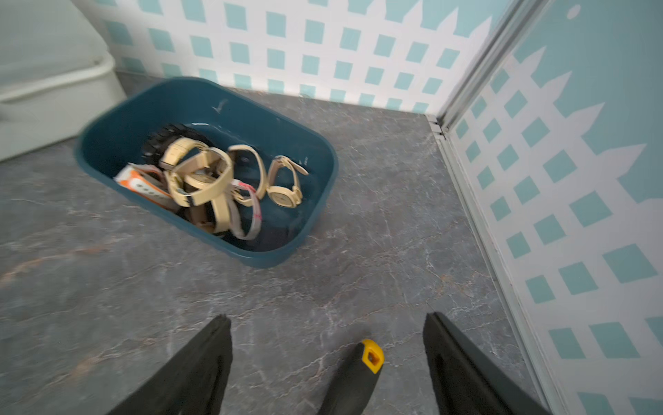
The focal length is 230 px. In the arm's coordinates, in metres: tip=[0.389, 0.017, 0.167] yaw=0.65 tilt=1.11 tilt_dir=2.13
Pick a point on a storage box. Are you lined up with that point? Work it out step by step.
Storage box: pixel (200, 97)
Where the gripper would land if it went straight down: (298, 362)
Offset right in the picture: about -0.160 m
Offset up in the picture: about 0.275 m
Picture right, in the arm's axes = (cos(yaw), sin(yaw)) = (cos(0.65), sin(0.65)) = (0.796, 0.605)
Picture up, in the arm's axes = (-sin(yaw), cos(yaw)) = (-0.605, 0.796)
Move = offset right * picture right + offset up * picture up = -0.160 * (0.796, 0.605) + 0.275 * (-0.605, 0.796) = (-0.294, 0.122) m
Target = tip + move = (0.389, 0.017) + (-0.294, 0.122) = (0.095, 0.139) m
Distance to move = sqrt((-0.294)^2 + 0.122^2) = 0.318 m
Lined up (within 0.02 m)? 0.318 >= 0.02, so no
